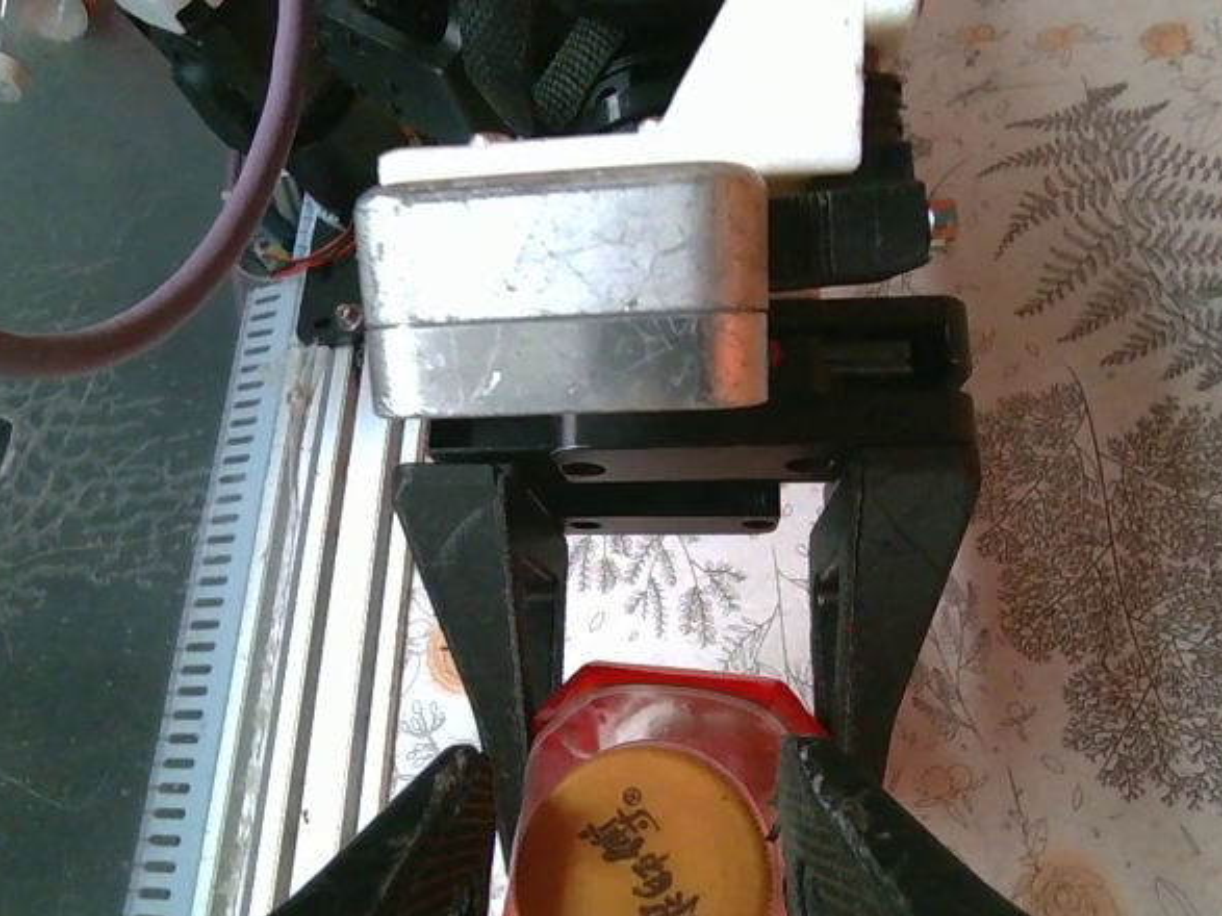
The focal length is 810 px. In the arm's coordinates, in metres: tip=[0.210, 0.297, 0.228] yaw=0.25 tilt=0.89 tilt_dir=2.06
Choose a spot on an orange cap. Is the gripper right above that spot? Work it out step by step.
Orange cap: pixel (644, 862)
Where the gripper would land: (634, 778)
Offset right in the image ≈ 0.001 m
Offset up in the image ≈ -0.009 m
Image right, in the arm's axes = (cos(yaw), sin(yaw)) = (cos(0.25), sin(0.25)) = (0.969, 0.247)
Image up, in the arm's axes = (-sin(yaw), cos(yaw)) = (-0.247, 0.969)
Move = offset right × image right + offset up × image up = 0.001 × (0.969, 0.247) + (-0.009) × (-0.247, 0.969) = (0.003, -0.008) m
Target = tip + move = (0.210, 0.297) + (0.003, -0.008) = (0.213, 0.289) m
Distance to move = √(0.003² + (-0.008)²) = 0.009 m
Lined up (within 0.02 m)? 0.009 < 0.02, so yes
